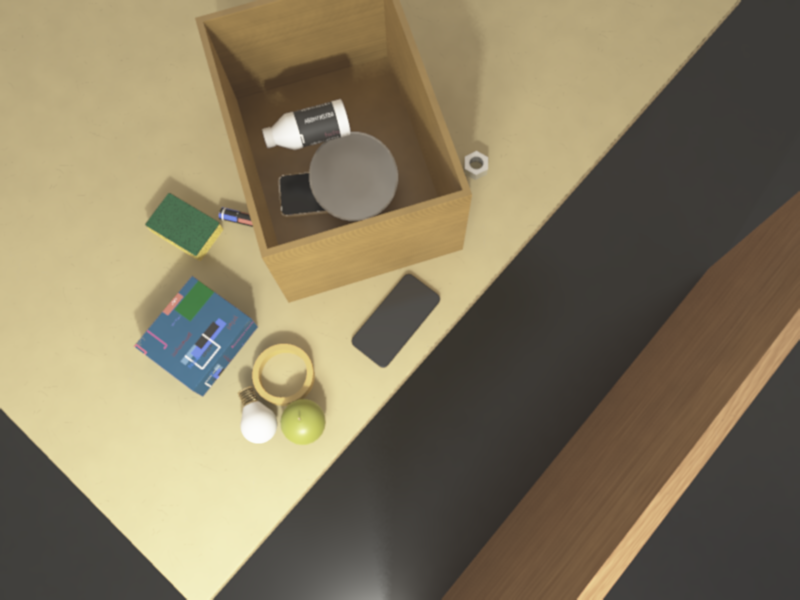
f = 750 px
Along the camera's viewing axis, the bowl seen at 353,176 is 4.1 feet out.
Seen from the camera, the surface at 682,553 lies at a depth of 6.5 feet.
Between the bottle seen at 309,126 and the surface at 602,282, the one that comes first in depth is the bottle seen at 309,126.
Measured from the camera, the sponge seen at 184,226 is 4.0 feet away.
